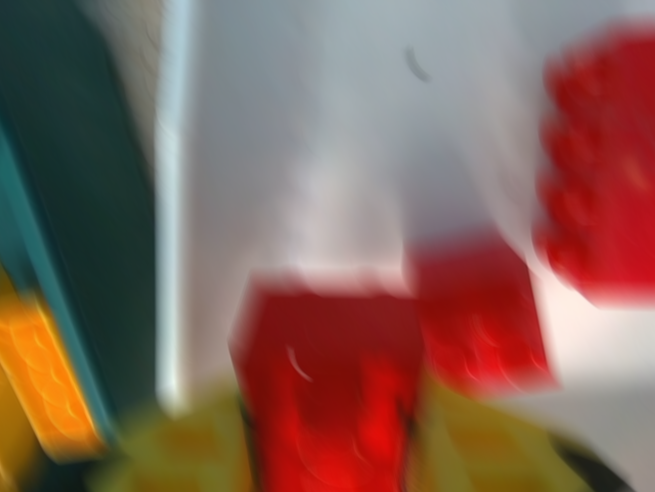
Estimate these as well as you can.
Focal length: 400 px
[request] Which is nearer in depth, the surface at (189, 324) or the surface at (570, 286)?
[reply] the surface at (189, 324)
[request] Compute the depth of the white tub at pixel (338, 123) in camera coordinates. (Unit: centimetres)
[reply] 13.6 centimetres.
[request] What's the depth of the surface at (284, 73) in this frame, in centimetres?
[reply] I'd say 11.7 centimetres.
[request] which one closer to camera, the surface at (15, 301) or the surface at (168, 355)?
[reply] The surface at (168, 355) is the nearer one.
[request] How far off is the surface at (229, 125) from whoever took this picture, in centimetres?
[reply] Approximately 9.6 centimetres.
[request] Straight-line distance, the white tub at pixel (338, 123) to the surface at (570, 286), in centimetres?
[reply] Straight line: 9.6 centimetres.
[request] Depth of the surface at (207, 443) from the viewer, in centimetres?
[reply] I'd say 6.5 centimetres.
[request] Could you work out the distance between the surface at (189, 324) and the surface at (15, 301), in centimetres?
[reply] Just about 13.7 centimetres.
